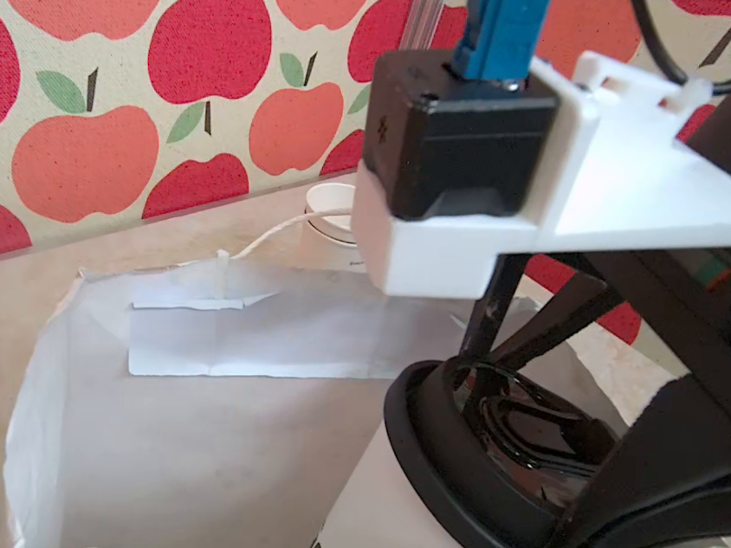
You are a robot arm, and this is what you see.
Ranking the point at (616, 503) and the point at (287, 125) by distance from the camera, which comes out farther? the point at (287, 125)
Kindly provide the distance between the point at (467, 412) and the point at (287, 125). [inches] about 28.5 inches
Can you tell if the point at (638, 422) is more than 3 inches away from the camera? yes
